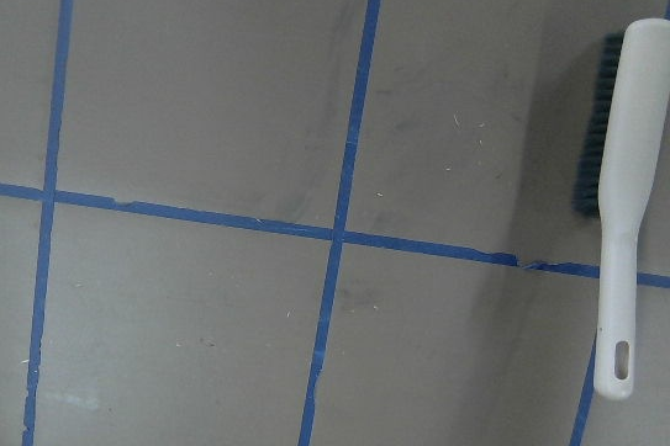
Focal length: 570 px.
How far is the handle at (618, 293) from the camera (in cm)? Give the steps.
Physical span ≈ 12.1 cm
Edge pixels: (612, 398), (622, 234)
Span in pixels = √((622 - 612)² + (398 - 234)²) = 164 px
Distance = focal length × physical span / span in pixels = 570 × 12.1 / 164 = 42.1 cm
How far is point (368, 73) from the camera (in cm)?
46.1
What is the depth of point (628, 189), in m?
0.422
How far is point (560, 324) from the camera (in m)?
0.491
